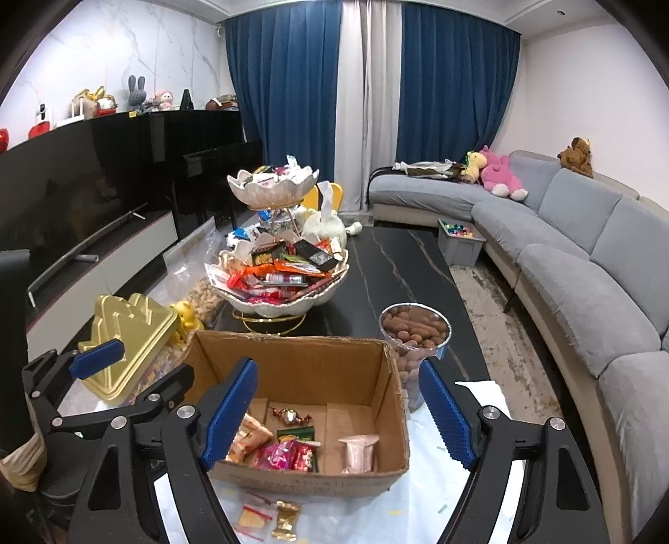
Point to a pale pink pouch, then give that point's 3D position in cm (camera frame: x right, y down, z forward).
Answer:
[358, 448], at (2.4, 19.5, 27.1)

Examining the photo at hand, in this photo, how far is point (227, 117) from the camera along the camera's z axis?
75.46 inches

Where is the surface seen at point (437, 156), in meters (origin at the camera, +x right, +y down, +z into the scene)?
(0.971, -1.284, 2.150)

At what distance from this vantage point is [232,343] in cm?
28.1

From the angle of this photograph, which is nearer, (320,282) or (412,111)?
(320,282)

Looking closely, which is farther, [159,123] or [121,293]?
[159,123]

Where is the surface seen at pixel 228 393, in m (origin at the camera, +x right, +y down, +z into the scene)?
(-0.041, 0.039, 0.085)

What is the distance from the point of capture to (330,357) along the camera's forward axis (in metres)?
0.29

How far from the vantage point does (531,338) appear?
3.223 feet

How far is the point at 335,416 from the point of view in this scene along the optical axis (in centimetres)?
33.4

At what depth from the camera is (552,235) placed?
1.07 meters

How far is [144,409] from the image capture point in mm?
89

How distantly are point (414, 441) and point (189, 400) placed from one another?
0.30 metres

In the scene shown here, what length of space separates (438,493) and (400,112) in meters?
2.61

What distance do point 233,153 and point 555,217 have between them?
246.4 cm

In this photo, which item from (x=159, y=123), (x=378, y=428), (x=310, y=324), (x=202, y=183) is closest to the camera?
(x=378, y=428)

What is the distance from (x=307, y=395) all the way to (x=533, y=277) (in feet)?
3.32

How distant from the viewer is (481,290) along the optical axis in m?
1.32
